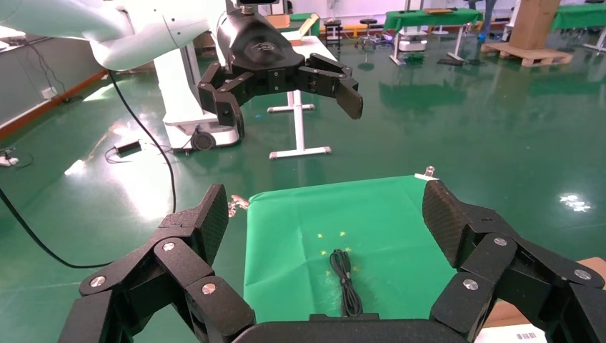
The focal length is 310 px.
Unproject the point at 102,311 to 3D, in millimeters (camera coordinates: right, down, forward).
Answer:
(-50, 34, 76)

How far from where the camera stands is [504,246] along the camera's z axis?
0.316ft

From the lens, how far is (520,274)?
0.305 feet

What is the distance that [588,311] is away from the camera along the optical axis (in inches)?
3.05

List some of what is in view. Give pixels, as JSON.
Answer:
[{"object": "data cable", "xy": [344, 283]}]

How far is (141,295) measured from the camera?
9.1 cm

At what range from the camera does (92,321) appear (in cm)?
7.3

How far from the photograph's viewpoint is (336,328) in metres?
0.07

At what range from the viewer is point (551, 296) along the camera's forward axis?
3.57 inches

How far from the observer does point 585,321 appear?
0.08 m

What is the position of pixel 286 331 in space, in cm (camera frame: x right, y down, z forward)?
(-0.4, 3.4, 6.7)
